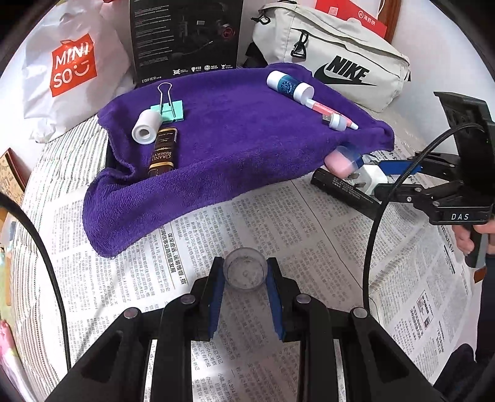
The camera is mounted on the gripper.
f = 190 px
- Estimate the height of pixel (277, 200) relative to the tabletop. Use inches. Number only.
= 0
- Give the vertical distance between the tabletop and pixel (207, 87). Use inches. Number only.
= 1
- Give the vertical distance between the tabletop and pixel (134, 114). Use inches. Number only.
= 1
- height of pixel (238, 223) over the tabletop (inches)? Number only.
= 0
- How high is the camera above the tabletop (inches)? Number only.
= 5
